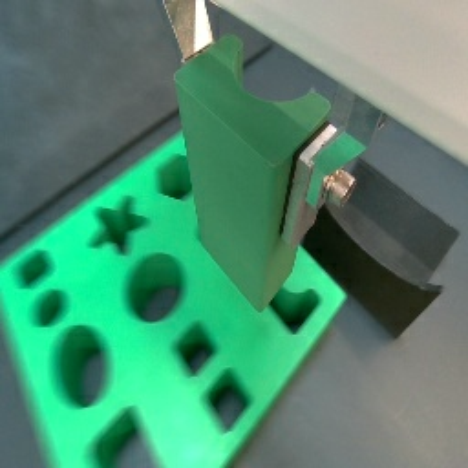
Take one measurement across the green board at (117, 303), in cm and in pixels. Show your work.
Physical size ≈ 23.9 cm
Opposite edges: (44, 234), (253, 431)
Apparent size = √((253 − 44)² + (431 − 234)²) = 287 px
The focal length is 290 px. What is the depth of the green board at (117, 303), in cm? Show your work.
Distance from the camera = focal length × physical size ÷ apparent size = 290 × 23.9 ÷ 287 = 24.1 cm
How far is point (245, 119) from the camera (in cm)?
11.3
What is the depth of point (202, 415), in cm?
20.7
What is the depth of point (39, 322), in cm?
24.6
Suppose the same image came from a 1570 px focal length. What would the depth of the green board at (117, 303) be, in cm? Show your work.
Distance from the camera = focal length × physical size ÷ apparent size = 1570 × 23.9 ÷ 287 = 130.7 cm
